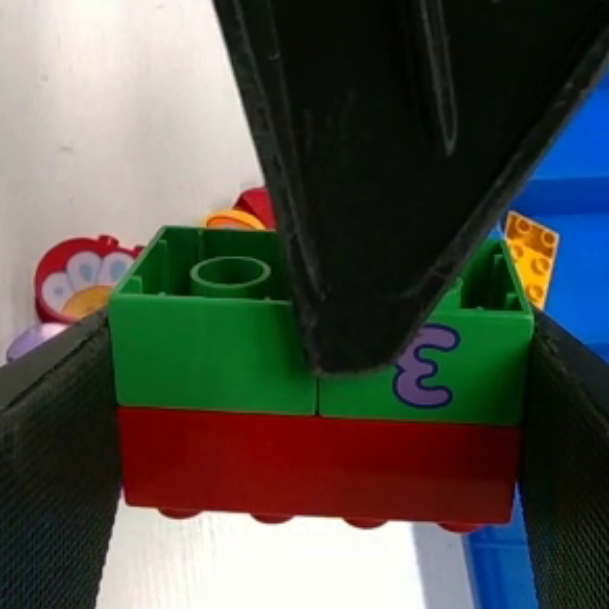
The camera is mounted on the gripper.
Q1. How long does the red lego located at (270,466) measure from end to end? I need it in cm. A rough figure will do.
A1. 6 cm

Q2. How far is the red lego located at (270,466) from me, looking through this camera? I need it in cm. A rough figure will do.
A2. 13 cm

